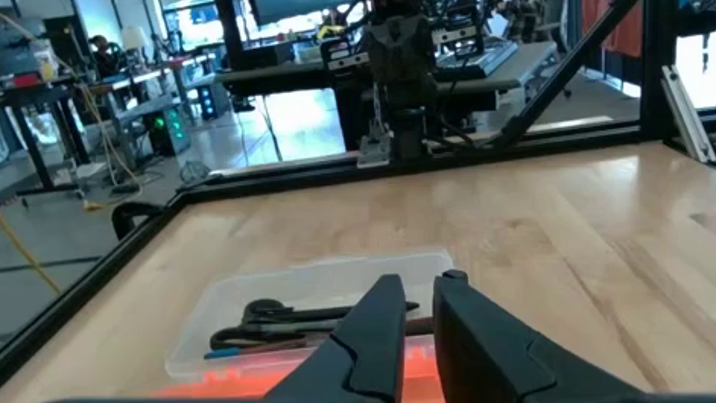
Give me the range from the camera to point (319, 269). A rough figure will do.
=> 448 mm
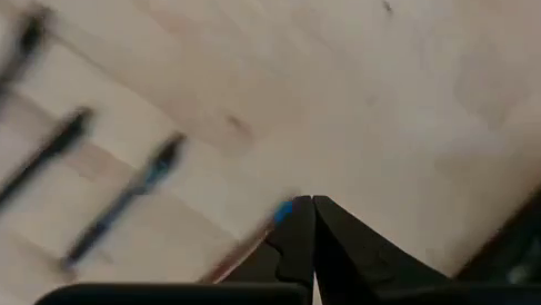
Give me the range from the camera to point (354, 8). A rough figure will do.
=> 222 mm
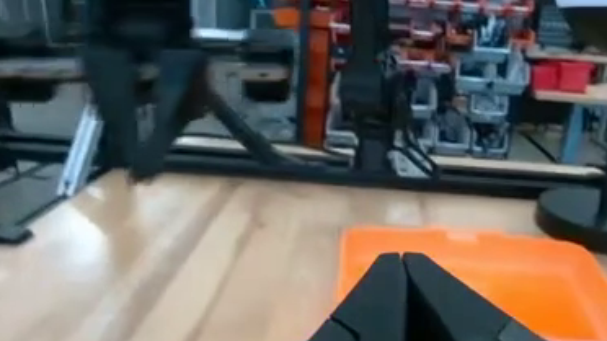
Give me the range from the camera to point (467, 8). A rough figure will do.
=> 2157 mm
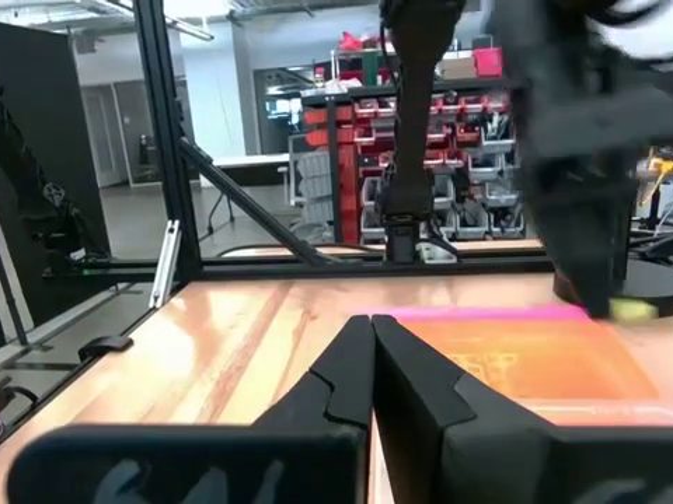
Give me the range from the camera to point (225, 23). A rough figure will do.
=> 4562 mm
